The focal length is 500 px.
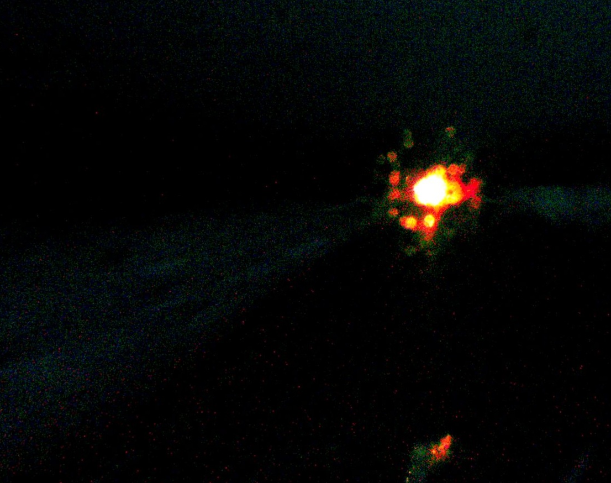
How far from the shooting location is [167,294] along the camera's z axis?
1182cm

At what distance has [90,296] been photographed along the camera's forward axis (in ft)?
46.1

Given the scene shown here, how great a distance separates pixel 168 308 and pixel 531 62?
30.2 feet

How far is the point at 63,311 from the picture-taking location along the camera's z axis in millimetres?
12381

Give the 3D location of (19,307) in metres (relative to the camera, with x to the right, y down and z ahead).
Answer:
(-6.24, 1.39, 13.45)

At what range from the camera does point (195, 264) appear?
18142 mm

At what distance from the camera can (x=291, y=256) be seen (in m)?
15.1

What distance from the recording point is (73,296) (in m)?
14.1

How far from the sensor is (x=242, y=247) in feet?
70.5

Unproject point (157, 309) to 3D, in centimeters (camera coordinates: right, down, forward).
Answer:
(-249, 115, 998)

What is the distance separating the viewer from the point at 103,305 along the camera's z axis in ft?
39.8

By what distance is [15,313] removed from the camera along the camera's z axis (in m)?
12.5

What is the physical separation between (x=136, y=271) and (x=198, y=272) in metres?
3.13

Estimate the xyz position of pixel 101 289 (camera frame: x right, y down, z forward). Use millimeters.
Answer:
(-5093, 1176, 14937)

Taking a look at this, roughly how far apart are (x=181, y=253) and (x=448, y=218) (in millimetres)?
12200

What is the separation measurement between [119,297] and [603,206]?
2574 cm
